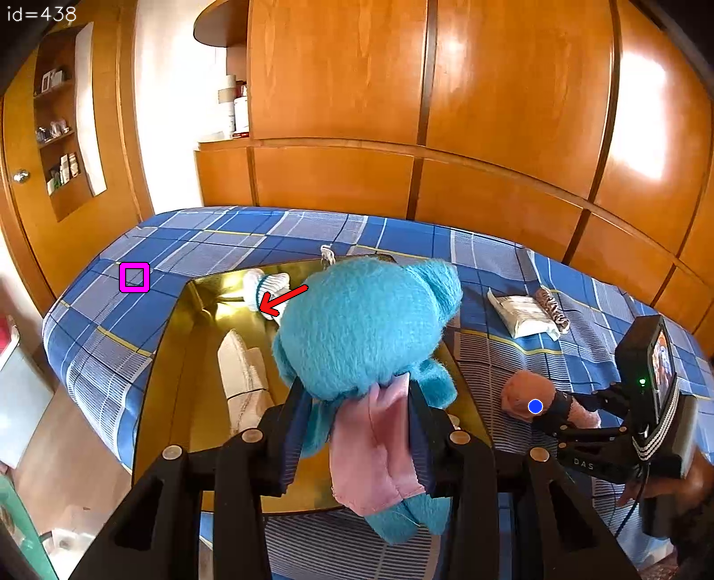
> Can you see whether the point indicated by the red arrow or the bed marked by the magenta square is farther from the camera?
The bed marked by the magenta square.
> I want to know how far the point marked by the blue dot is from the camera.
About 209 mm.
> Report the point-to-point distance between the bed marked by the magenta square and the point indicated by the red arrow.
About 326 mm.
